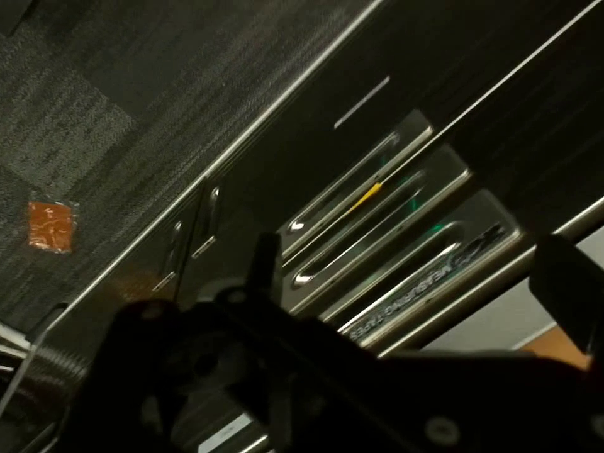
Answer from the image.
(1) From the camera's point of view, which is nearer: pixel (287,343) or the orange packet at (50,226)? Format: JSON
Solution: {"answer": "pixel (287,343)"}
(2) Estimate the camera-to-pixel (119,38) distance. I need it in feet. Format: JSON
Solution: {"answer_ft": 3.6}
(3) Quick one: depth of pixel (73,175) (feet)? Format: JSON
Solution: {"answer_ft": 4.1}
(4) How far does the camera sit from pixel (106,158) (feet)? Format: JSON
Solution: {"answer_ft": 4.0}
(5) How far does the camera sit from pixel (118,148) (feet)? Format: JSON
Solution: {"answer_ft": 4.0}
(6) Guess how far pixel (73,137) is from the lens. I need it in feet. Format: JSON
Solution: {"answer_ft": 3.9}
